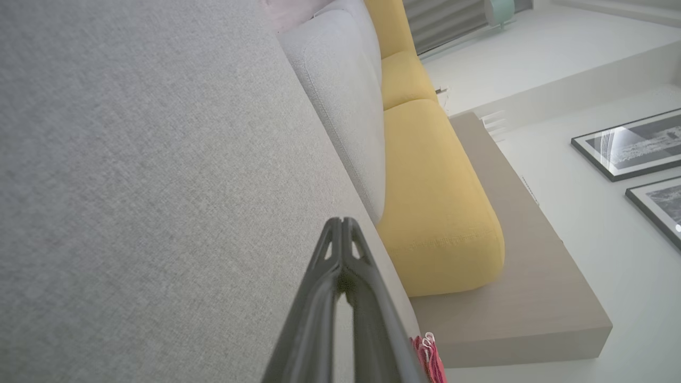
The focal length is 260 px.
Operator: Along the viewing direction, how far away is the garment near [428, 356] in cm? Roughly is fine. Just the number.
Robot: 48
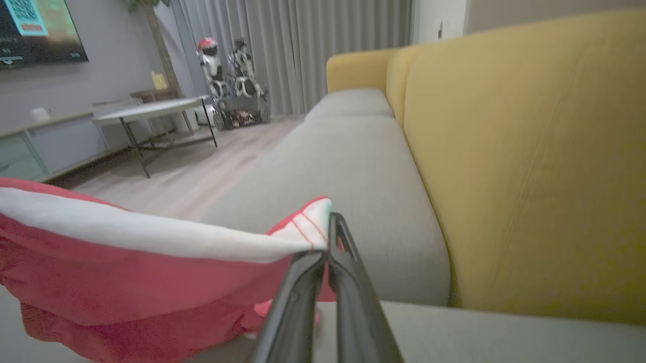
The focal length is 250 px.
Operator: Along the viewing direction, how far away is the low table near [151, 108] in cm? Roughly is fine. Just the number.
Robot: 184
